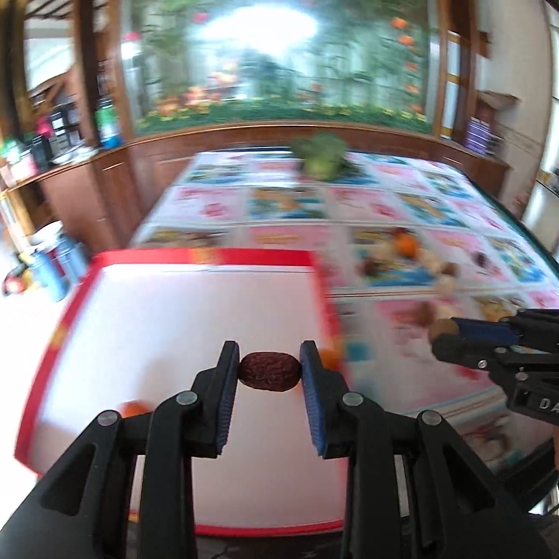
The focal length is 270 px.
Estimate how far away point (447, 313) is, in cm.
24.8
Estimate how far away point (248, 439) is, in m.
0.165
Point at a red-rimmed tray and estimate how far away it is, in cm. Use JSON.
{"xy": [201, 258], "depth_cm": 28.9}
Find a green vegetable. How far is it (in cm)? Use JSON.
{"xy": [320, 157], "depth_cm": 47.3}
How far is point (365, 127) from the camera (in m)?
1.156
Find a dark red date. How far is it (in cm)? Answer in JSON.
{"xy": [269, 376], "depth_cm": 11.0}
